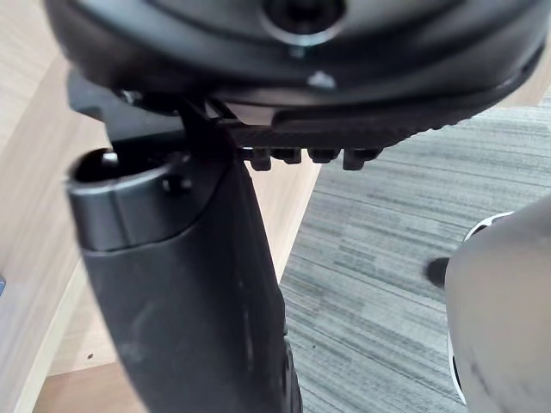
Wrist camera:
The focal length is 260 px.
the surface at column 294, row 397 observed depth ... 10 cm
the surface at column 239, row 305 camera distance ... 6 cm
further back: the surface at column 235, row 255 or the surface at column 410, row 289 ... The surface at column 410, row 289
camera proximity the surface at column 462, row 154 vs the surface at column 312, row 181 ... The surface at column 462, row 154
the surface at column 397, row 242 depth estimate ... 60 cm
